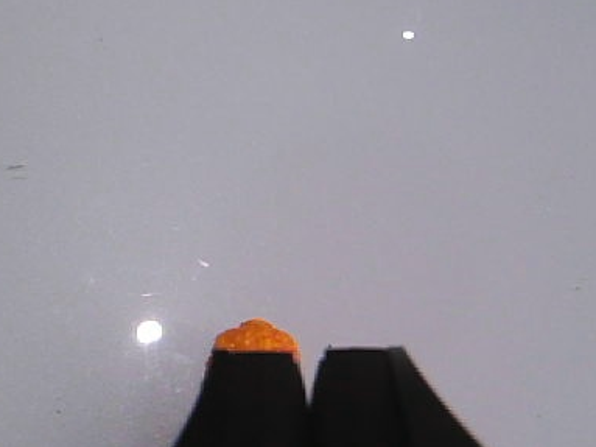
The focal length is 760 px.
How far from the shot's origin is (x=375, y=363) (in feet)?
0.375

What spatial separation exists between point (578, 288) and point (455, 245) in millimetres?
72

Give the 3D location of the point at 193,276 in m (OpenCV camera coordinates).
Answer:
(-0.060, 0.030, 0.439)

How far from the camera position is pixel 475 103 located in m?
0.532

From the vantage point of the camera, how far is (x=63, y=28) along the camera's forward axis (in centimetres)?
58.1

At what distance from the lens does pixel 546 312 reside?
16.74 inches

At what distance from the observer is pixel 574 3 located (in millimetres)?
605

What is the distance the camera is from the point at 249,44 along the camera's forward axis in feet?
1.874

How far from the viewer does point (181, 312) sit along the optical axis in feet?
1.389

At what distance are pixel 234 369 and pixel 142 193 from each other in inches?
14.97

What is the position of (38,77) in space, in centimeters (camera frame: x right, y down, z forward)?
(-18.5, -10.4, 54.6)

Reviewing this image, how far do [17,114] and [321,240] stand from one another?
0.231 metres

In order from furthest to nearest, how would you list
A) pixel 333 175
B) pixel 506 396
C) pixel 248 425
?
pixel 333 175 > pixel 506 396 > pixel 248 425

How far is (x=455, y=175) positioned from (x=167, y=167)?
18.5 cm

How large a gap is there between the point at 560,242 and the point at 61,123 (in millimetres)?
330

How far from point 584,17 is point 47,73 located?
407mm

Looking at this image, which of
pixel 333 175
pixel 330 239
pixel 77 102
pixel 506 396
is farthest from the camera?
pixel 77 102

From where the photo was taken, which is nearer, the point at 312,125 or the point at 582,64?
the point at 312,125

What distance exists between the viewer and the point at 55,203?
473 mm

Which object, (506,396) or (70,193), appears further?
(70,193)

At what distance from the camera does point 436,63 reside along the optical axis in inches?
21.97

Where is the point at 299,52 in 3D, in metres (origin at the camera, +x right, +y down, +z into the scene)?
(0.001, -0.127, 0.566)

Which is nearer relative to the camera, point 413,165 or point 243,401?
point 243,401
